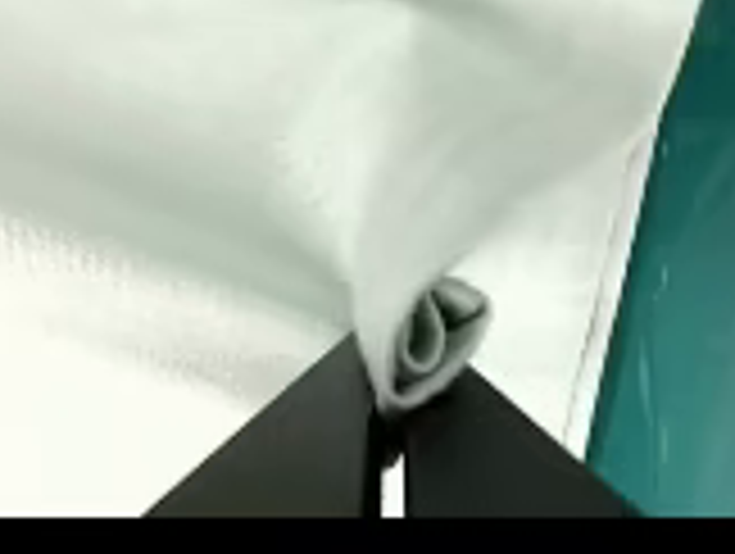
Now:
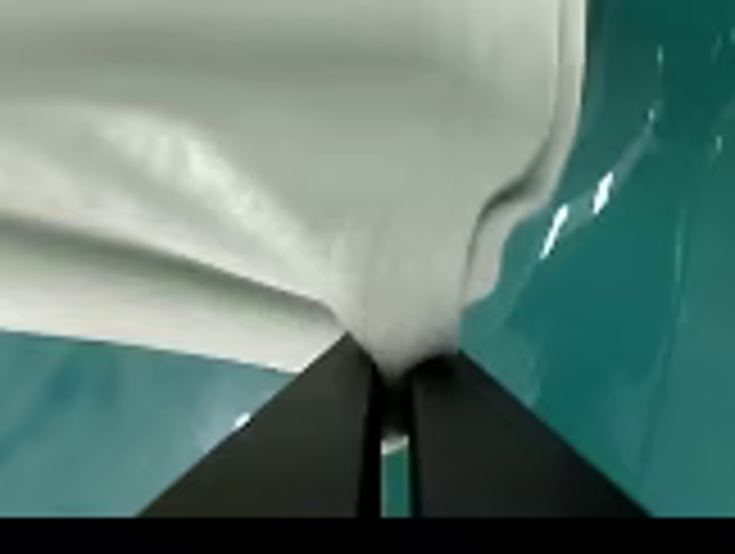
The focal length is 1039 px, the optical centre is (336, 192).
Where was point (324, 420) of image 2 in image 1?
on the gripper
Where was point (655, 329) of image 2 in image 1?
out of view
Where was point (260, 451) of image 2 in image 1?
on the gripper
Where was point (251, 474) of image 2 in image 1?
on the gripper
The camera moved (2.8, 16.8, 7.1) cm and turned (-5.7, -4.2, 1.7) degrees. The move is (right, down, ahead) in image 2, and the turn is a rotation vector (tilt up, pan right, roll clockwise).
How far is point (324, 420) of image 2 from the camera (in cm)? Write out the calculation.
Same point in image 1: it moves with the camera, so can't triangulate
Depth by eye ≈ 12.7 cm
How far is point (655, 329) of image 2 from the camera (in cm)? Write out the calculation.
Same point in image 1: out of view, so can't triangulate
Depth by eye ≈ 28.3 cm
